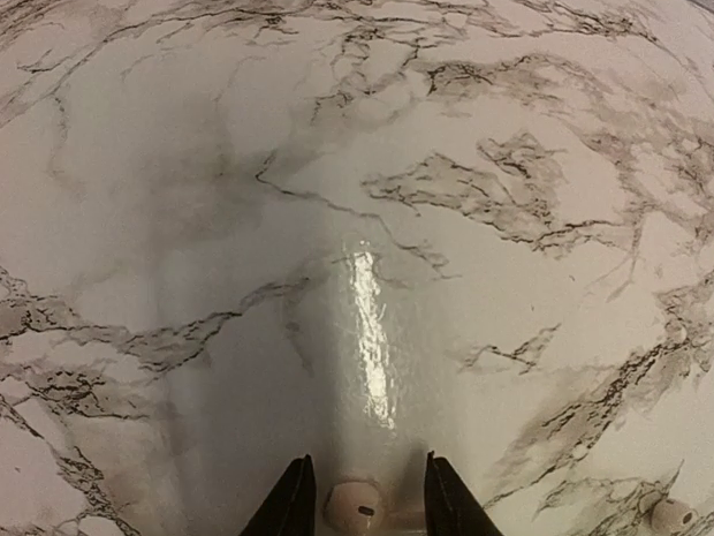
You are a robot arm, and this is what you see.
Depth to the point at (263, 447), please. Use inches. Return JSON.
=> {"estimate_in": 3.8}
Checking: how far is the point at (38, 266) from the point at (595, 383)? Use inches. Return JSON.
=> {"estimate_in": 7.4}
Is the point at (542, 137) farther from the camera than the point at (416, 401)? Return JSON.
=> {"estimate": true}
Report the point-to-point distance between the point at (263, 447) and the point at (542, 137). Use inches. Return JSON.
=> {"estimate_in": 5.3}
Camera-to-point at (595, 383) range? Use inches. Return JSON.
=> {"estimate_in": 4.2}
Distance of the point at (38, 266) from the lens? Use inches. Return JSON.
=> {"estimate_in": 3.9}
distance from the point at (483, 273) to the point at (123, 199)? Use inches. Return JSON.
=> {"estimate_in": 4.5}
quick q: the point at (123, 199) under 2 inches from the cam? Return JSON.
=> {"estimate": false}
